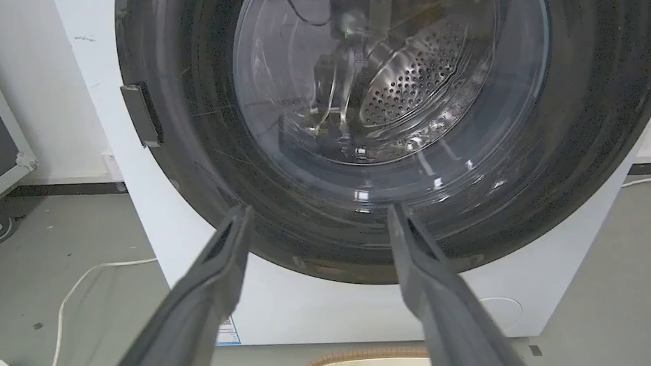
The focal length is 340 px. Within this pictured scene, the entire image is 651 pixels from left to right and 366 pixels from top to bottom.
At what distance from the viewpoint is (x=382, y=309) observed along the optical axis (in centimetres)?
52.3

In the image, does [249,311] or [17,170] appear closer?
[249,311]

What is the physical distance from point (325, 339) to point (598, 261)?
0.641 m

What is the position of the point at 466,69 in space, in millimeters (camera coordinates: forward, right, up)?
(371, 152, 123)

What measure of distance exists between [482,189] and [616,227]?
0.713 metres

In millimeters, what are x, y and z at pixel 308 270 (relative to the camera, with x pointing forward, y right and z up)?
(420, -24, -111)

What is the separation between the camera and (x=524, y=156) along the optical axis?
0.360 meters

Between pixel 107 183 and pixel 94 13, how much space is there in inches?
35.49

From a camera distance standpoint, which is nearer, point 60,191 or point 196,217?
point 196,217

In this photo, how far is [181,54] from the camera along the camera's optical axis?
311mm

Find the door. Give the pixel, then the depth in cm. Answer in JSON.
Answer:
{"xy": [395, 91], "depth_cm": 38.6}

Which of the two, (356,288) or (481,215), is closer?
(481,215)

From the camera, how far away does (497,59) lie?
1.190 feet

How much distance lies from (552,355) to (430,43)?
0.571 meters

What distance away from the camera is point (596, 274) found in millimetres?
705

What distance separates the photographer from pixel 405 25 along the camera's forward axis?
0.345m

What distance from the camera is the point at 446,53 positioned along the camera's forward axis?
14.28 inches

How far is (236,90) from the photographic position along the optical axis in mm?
357
